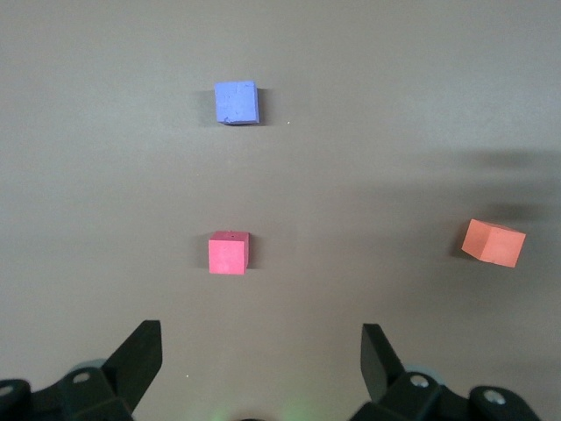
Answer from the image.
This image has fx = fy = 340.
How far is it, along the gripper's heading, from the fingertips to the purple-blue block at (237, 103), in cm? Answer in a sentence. Along where the gripper points, the separation between its tips and the purple-blue block at (237, 103) is 37.5 centimetres.
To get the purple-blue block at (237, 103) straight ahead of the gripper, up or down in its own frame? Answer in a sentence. In the tool frame, the vertical direction toward the purple-blue block at (237, 103) is up.
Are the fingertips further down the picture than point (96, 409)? No.
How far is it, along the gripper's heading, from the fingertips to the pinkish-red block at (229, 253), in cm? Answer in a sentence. Along where the gripper points, the separation between its tips and the pinkish-red block at (229, 253) is 40.0 centimetres.
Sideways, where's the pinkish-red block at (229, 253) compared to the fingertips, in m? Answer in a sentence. Measured left/right from the fingertips, the pinkish-red block at (229, 253) sits 0.080 metres to the left.
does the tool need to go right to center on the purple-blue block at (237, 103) no
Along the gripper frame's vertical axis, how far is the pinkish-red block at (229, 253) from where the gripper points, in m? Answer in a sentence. The up/down move of the end effector in its own frame that lines it up with the pinkish-red block at (229, 253) is 0.037 metres down.
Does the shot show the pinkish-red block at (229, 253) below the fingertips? No.
